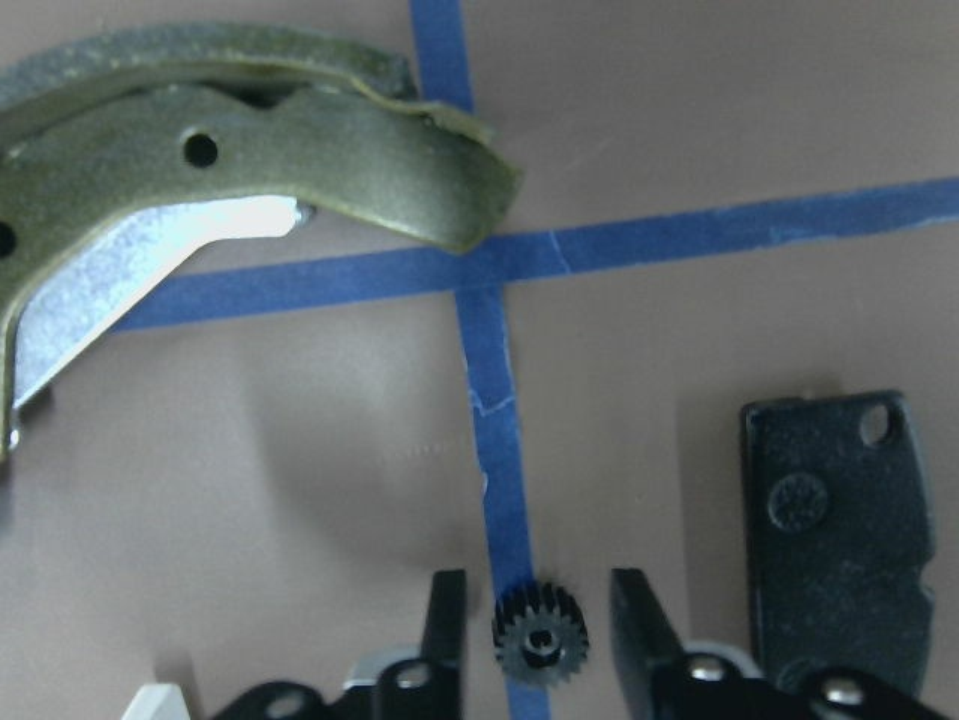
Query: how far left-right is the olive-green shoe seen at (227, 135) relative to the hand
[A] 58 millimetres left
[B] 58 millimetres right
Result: A
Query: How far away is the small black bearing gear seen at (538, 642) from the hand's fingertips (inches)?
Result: 0.3 inches
